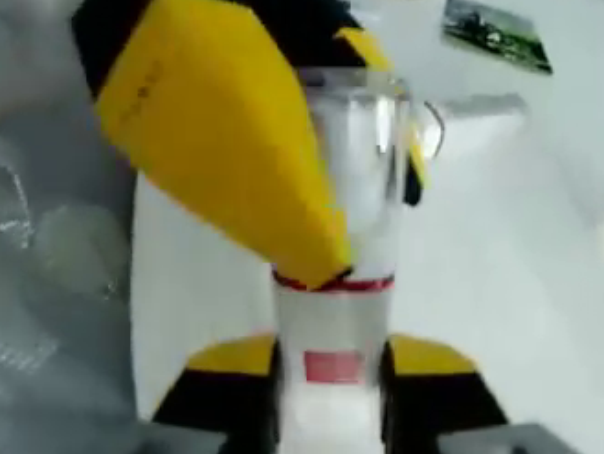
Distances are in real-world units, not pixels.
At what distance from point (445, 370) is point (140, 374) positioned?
4.88 inches

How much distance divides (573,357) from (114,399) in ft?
0.715

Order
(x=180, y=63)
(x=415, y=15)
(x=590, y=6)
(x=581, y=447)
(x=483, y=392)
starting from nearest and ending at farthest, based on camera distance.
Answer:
1. (x=180, y=63)
2. (x=483, y=392)
3. (x=581, y=447)
4. (x=415, y=15)
5. (x=590, y=6)

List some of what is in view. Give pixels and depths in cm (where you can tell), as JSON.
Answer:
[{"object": "clear cap", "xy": [357, 153]}, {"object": "white table", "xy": [527, 285], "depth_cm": 17.9}]

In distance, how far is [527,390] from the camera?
147mm

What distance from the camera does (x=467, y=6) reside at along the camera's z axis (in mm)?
376

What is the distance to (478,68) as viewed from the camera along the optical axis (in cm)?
29.4

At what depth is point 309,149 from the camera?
0.053m

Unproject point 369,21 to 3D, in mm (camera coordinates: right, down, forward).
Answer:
(65, -197, 329)

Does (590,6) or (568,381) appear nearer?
(568,381)

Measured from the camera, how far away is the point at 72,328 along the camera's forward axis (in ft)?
0.520

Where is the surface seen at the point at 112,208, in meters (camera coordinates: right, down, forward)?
(-0.107, -0.007, 0.199)

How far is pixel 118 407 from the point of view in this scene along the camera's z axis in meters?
0.141

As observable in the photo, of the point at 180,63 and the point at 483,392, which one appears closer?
the point at 180,63

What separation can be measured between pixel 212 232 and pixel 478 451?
0.160 metres

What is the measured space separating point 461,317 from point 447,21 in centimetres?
32.1

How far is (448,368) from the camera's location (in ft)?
0.289

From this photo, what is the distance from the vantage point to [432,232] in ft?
0.645
